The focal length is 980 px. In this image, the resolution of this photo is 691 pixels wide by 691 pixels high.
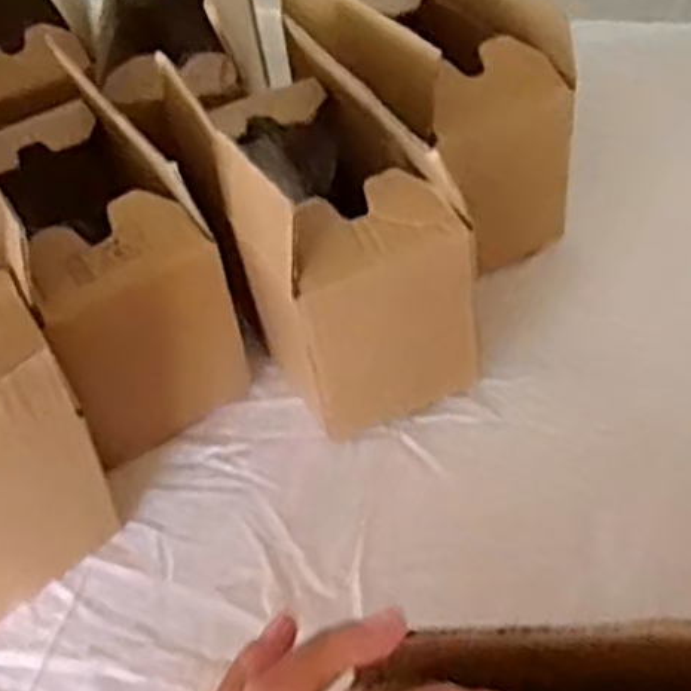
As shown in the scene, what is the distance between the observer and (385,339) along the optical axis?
20.05 inches

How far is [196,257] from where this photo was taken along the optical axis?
1.735 ft

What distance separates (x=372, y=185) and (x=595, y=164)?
26.2 centimetres

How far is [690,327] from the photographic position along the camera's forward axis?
60.7 centimetres

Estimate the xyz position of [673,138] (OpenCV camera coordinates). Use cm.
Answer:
(24.0, -15.1, 70.7)

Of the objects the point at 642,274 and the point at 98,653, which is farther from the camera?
the point at 642,274

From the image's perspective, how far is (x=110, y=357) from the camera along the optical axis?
523 mm

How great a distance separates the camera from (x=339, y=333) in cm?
49.4

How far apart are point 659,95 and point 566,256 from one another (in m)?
0.188

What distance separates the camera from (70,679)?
1.566 ft

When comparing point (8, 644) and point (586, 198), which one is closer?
point (8, 644)

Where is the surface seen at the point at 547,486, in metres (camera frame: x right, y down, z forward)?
(0.110, 0.076, 0.530)

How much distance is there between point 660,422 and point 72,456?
32.6 centimetres

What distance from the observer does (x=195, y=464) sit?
560 millimetres

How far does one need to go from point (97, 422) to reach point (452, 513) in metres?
0.199

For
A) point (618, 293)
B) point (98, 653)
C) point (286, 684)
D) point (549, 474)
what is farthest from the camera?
point (618, 293)

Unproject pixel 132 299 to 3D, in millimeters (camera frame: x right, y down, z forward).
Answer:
(-111, -25, 514)

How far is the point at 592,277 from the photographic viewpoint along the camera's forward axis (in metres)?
0.633

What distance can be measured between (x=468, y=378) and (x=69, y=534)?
0.757 ft

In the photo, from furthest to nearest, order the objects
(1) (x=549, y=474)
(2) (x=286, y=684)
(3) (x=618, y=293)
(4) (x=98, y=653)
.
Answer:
(3) (x=618, y=293) > (1) (x=549, y=474) > (4) (x=98, y=653) > (2) (x=286, y=684)

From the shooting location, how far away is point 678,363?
59.0 centimetres

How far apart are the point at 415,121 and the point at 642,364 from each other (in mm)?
203

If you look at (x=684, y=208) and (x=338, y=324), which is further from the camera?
(x=684, y=208)
